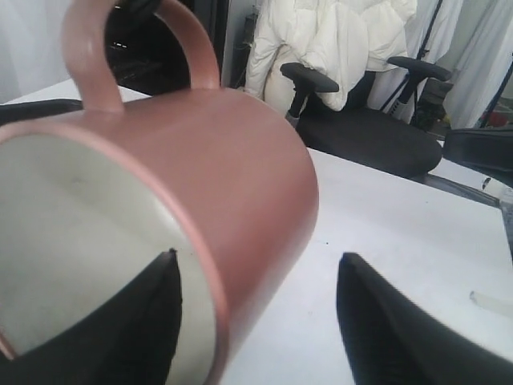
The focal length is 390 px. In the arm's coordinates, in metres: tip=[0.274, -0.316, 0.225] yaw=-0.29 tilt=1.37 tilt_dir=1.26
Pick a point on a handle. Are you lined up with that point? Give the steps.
Handle: at (77, 46)
Going straight down, the gripper lands: below the image
Gap right in the image ~ -0.060 m
Gap up in the image ~ 0.030 m
Image right, in the arm's axes = (cos(yaw), sin(yaw)) = (cos(-0.29), sin(-0.29)) = (0.958, -0.286)
Image up, in the arm's axes = (-sin(yaw), cos(yaw)) = (0.286, 0.958)
Move = gap right * image right + gap up * image up = -0.060 * (0.958, -0.286) + 0.030 * (0.286, 0.958) = (-0.049, 0.046) m
Target = tip + move = (0.274, -0.316) + (-0.049, 0.046) = (0.225, -0.270) m
Length of the move = sqrt((-0.049)**2 + 0.046**2) = 0.067 m
Lined up (within 0.02 m)? 0.067 >= 0.02, so no
